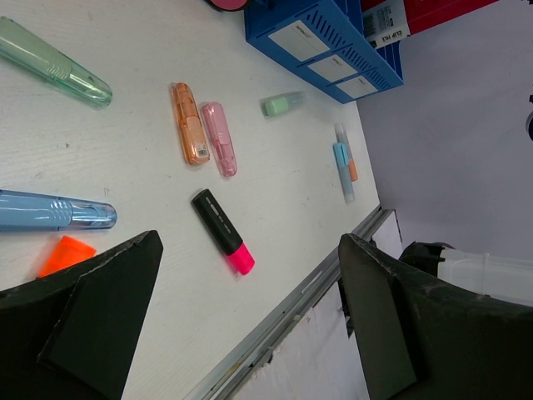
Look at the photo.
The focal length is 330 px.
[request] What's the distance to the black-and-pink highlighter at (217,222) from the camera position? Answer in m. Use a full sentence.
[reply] The estimated depth of the black-and-pink highlighter at (217,222) from the camera is 0.347 m.
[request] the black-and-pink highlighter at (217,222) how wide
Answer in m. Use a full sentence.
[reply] The width of the black-and-pink highlighter at (217,222) is 0.025 m.
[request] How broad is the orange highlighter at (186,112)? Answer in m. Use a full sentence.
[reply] The true width of the orange highlighter at (186,112) is 0.024 m.
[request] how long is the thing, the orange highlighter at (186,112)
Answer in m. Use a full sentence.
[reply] Judging from the image, the orange highlighter at (186,112) is about 0.086 m long.
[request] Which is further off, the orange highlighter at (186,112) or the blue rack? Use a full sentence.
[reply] Of the orange highlighter at (186,112) and the blue rack, the one farther from the camera is the blue rack.
